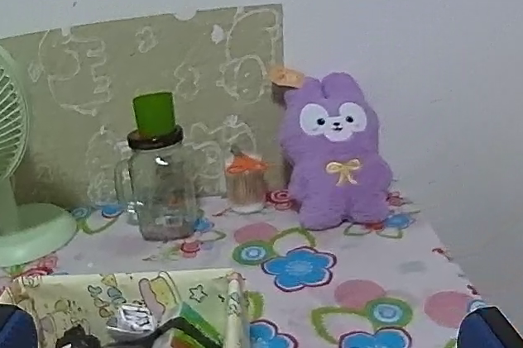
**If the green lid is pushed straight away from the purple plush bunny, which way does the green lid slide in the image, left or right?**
left

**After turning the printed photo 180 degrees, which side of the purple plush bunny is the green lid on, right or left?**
right

